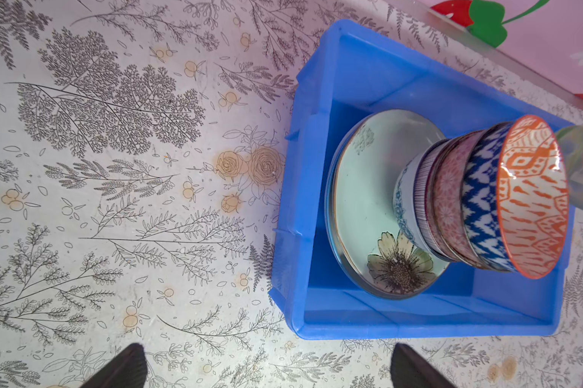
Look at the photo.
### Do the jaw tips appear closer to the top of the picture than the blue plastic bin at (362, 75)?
no

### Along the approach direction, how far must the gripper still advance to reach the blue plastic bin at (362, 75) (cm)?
22.3 cm

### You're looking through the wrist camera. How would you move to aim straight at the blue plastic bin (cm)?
right 9.7 cm and up 8.8 cm

